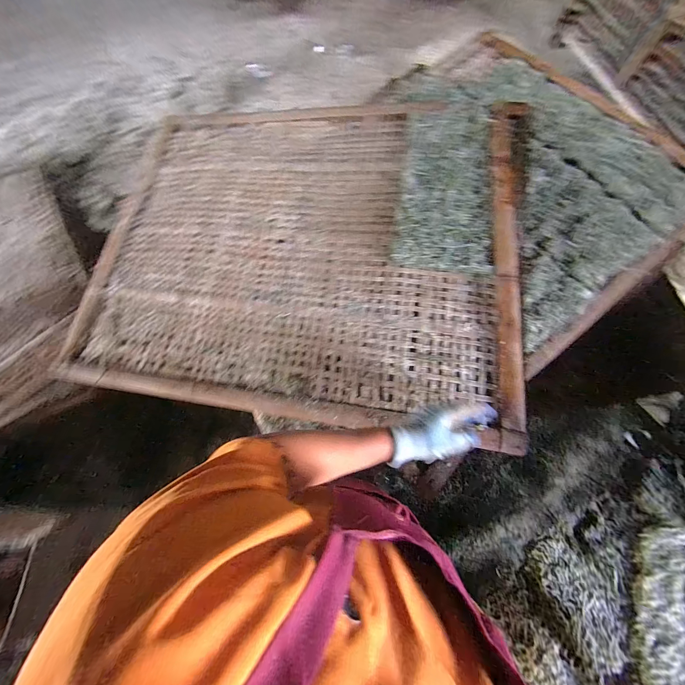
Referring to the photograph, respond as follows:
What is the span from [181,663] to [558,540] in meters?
0.505

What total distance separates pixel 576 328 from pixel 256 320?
26.27 inches

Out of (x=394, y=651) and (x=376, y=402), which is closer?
(x=394, y=651)

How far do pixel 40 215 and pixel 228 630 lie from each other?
2097 mm

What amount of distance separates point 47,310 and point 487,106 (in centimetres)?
175.1

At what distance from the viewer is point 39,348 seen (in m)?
1.266

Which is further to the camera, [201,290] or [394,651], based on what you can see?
[201,290]

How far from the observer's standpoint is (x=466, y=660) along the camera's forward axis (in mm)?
223

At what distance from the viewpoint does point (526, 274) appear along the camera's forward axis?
64.6 centimetres

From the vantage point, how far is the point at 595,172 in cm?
71.0

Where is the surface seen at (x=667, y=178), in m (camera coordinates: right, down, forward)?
(0.778, -0.391, 0.723)

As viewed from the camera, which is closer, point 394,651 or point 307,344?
point 394,651

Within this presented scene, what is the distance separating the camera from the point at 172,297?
697mm

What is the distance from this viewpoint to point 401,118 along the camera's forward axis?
0.770 m

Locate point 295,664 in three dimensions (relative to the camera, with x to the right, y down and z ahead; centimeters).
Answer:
(-2.1, 14.7, 13.8)

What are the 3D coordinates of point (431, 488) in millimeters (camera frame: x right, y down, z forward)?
(167, 275, 569)

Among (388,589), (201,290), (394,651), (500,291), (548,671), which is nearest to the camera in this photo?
(394,651)

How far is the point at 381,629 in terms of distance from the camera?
191 millimetres

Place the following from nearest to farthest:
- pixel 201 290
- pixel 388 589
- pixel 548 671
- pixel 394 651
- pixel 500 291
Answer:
pixel 394 651 → pixel 388 589 → pixel 548 671 → pixel 500 291 → pixel 201 290

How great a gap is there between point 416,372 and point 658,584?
1.267 ft

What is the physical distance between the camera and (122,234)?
31.22 inches

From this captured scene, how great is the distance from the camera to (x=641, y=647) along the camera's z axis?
1.100ft

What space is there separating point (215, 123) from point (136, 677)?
44.88 inches
